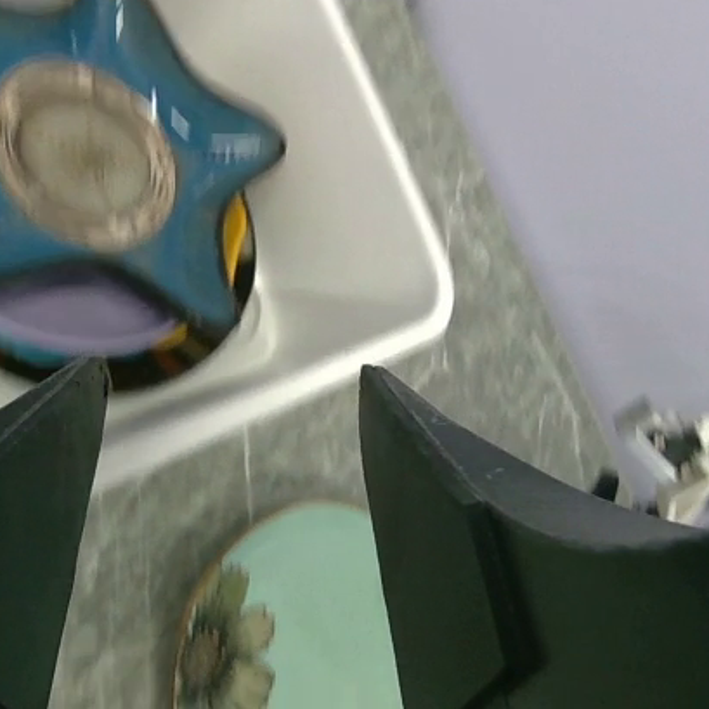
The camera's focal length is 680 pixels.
Prompt: Want to know: the star plate near (75, 158) or the bin near (352, 203), nearer the gripper tips?
Response: The star plate.

Prompt: For alignment with the green plate near (300, 609), is a left correction of the hand required?
Response: No.

Prompt: What is the forward (approach-axis) distance from the jaw tips to the green plate near (300, 609)?
Response: 1.5 inches.

